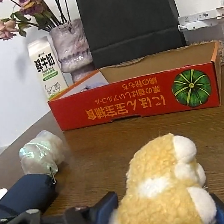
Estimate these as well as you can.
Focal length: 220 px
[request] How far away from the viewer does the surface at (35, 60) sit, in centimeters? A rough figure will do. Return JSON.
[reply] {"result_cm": 66}
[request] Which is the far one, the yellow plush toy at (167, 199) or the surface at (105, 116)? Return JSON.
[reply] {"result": "surface at (105, 116)"}
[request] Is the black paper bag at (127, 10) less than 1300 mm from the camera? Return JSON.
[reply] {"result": true}
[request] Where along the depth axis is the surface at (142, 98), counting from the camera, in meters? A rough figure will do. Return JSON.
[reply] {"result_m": 0.36}
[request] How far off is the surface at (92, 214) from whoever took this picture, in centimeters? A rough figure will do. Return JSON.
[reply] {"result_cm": 10}
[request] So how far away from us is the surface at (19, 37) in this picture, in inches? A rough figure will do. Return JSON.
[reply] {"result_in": 34}
